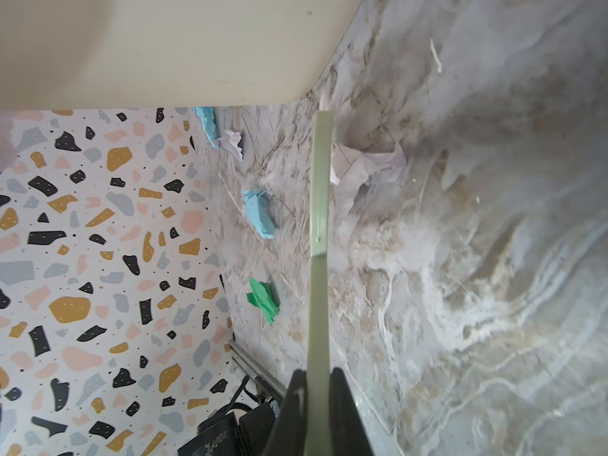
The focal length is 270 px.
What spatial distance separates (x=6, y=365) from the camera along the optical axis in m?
0.559

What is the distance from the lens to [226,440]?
404 mm

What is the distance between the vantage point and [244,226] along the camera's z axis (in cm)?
47.7

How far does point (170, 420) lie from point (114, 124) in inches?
26.52

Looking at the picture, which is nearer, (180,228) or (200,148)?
(200,148)

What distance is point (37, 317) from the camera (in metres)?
0.584

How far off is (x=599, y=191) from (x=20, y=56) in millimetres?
252

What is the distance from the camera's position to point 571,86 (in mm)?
102

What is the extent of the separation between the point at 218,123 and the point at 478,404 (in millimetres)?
500

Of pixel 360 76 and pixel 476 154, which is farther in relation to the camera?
pixel 360 76

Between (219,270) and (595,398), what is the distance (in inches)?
28.85

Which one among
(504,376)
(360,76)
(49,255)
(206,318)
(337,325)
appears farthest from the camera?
(206,318)

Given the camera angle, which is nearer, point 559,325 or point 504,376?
point 559,325

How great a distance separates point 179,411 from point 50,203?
0.529 m

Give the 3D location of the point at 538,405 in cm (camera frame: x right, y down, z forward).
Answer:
(12.0, 8.4, 13.2)

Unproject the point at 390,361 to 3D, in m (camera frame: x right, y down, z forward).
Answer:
(0.072, 0.103, 0.221)

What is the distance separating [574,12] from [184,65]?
0.188m

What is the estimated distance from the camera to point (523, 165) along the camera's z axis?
0.395 ft

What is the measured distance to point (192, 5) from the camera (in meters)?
0.137

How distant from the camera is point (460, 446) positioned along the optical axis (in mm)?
177

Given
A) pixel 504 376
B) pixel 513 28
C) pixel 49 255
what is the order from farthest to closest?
1. pixel 49 255
2. pixel 504 376
3. pixel 513 28

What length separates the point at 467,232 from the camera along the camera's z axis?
14.8cm

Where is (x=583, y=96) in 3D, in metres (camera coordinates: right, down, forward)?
(0.109, -0.048, 0.100)
